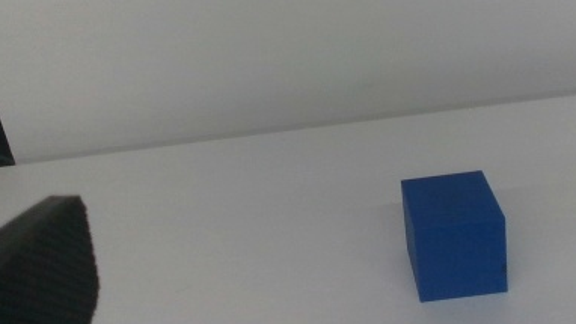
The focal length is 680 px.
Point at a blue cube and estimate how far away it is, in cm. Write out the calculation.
Location: (454, 214)
Edge pixels: (448, 176), (463, 295)
Apparent span = sqrt((463 - 448)^2 + (295 - 176)^2) = 120 px
Physical span: about 6.7 cm
Distance = focal length * physical span / apparent span = 680 * 6.7 / 120 = 38.0 cm
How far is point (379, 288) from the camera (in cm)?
40.8
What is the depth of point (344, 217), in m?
0.47
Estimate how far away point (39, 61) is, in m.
0.61
